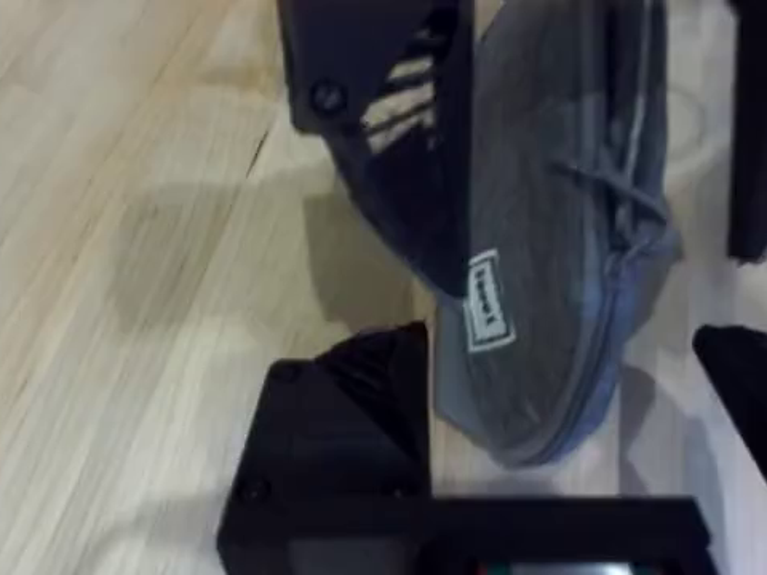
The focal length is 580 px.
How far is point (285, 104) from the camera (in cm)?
30.8
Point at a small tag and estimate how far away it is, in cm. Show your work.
Position in the image: (491, 328)
Endpoints: (473, 257), (493, 349)
Apparent size = √((493 − 473)² + (349 − 257)²) = 94 px
Real size ≈ 3.7 cm
Distance = focal length × real size ÷ apparent size = 580 × 3.7 ÷ 94 = 22.8 cm
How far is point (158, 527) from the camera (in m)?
0.223
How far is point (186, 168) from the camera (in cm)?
28.7
